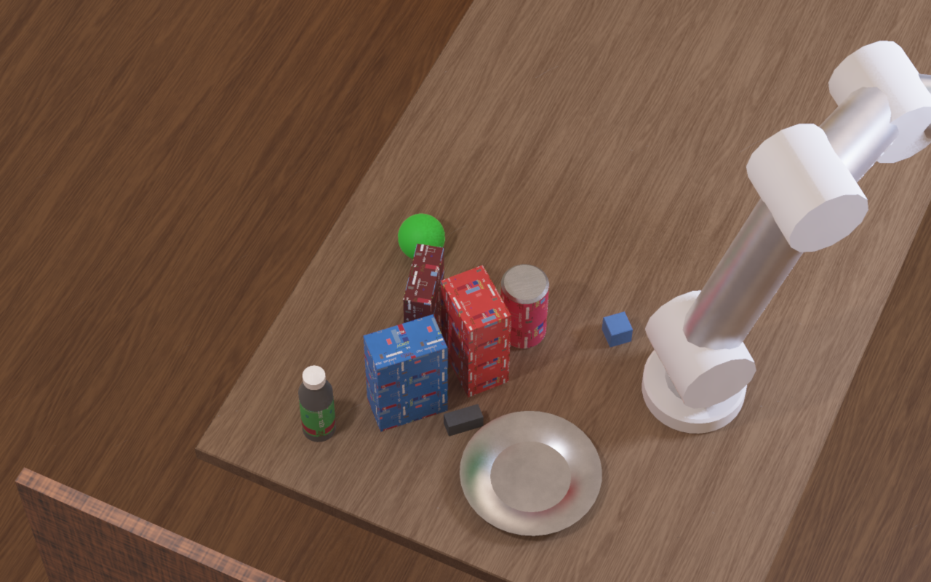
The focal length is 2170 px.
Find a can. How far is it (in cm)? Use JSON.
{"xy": [526, 304], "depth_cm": 296.1}
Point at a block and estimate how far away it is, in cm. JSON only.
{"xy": [463, 420], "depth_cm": 296.5}
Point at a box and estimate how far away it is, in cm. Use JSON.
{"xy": [406, 372], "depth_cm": 288.1}
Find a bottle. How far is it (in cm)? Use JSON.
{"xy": [316, 405], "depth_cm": 289.4}
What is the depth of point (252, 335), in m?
4.147
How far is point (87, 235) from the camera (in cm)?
427.6
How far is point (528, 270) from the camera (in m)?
2.986
